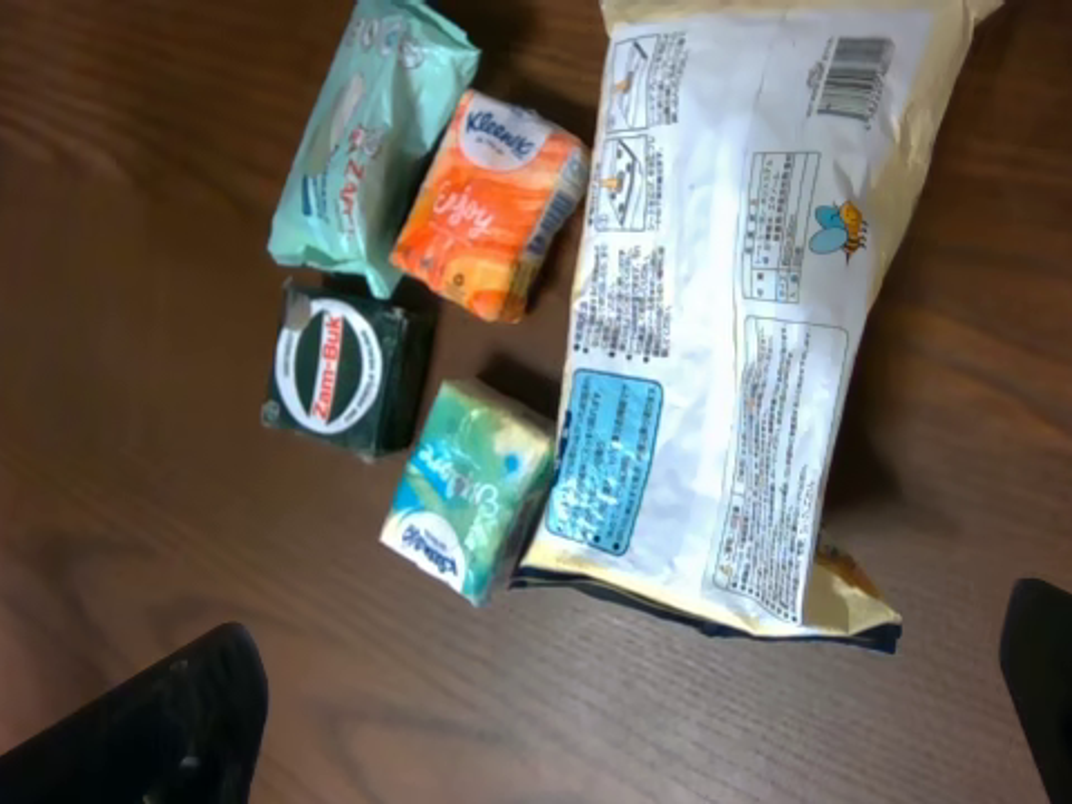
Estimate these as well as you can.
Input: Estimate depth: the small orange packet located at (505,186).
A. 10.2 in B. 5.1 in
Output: A
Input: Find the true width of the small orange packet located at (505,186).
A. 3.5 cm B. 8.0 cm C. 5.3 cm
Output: C
